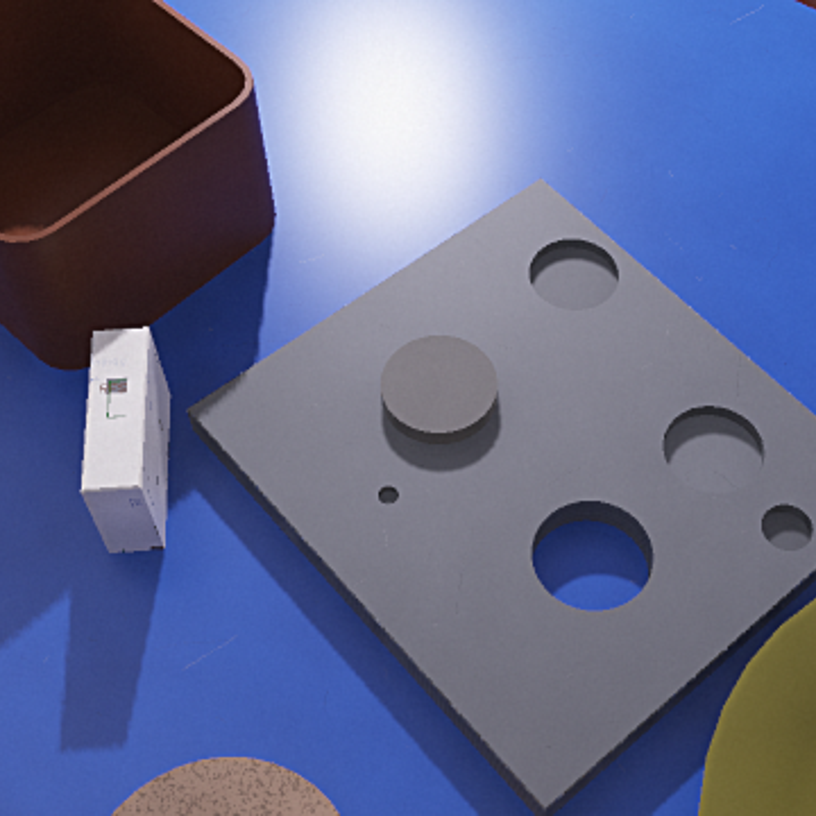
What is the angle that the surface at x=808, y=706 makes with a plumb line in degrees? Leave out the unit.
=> 60
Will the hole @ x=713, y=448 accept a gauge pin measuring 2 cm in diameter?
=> yes
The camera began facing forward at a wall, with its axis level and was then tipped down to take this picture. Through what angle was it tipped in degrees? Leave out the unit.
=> 57
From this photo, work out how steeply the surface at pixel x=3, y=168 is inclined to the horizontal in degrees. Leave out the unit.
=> 0
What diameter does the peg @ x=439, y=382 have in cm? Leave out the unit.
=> 4
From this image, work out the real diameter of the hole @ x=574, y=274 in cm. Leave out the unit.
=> 3
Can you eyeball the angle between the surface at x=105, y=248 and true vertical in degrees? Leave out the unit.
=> 0
